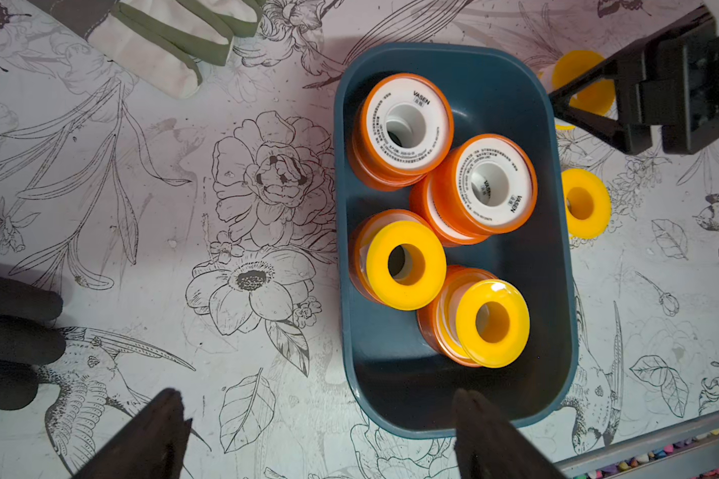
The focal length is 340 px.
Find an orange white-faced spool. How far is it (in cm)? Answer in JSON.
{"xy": [404, 126], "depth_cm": 27.8}
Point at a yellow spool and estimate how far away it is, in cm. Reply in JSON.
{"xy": [585, 191], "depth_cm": 29.9}
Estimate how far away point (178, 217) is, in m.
0.270
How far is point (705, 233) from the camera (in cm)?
33.9
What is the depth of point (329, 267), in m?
0.283
